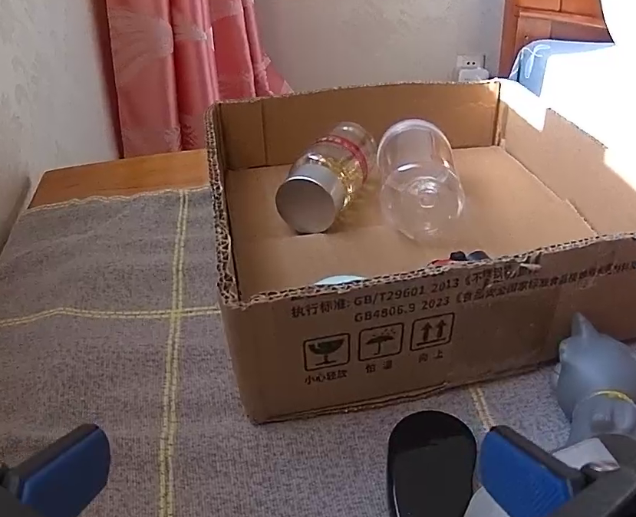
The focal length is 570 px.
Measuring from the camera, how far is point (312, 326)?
233 millimetres

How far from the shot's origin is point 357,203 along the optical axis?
39.4cm

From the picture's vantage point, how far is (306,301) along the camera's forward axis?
0.225 metres

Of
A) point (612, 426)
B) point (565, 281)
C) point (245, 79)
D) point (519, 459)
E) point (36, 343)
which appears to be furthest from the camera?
point (245, 79)

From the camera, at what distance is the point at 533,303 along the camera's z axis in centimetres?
25.7

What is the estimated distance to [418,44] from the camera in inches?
58.14

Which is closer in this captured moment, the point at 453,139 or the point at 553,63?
the point at 453,139

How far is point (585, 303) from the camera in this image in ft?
0.874

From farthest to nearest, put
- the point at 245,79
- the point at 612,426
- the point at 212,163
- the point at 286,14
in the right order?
the point at 286,14, the point at 245,79, the point at 212,163, the point at 612,426

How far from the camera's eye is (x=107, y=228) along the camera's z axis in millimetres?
395

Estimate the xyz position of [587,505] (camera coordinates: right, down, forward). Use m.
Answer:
(0.044, 0.039, 0.078)

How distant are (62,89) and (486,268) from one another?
569 millimetres

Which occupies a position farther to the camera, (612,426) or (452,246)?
(452,246)

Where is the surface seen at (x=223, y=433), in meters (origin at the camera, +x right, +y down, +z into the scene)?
(-0.045, 0.083, 0.260)

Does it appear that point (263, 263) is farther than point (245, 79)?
No

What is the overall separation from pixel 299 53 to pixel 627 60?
2.731 ft

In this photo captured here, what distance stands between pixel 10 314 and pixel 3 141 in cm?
18.8

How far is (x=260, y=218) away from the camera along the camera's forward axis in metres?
0.387

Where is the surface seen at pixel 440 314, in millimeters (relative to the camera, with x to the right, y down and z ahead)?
(54, 24, 247)

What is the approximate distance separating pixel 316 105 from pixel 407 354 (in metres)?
0.249

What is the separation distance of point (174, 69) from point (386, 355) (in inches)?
29.59

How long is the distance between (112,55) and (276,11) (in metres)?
0.592

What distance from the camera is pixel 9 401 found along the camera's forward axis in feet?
0.867
